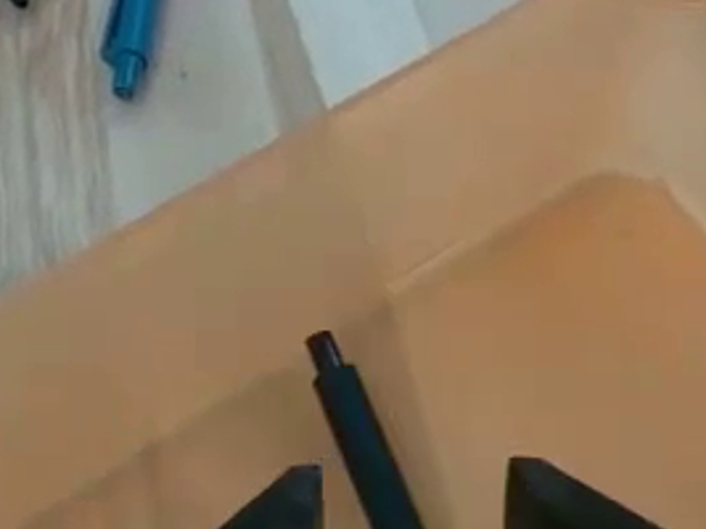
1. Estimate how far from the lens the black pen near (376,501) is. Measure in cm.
17.5 centimeters from the camera.
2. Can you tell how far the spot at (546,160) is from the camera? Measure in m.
About 0.217 meters.
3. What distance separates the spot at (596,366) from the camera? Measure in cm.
Roughly 19.6 centimeters.
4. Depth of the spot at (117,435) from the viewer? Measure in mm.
Approximately 188 millimeters.
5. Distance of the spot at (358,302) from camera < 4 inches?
No
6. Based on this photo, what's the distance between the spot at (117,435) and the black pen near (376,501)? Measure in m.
Around 0.060 meters, point to point.
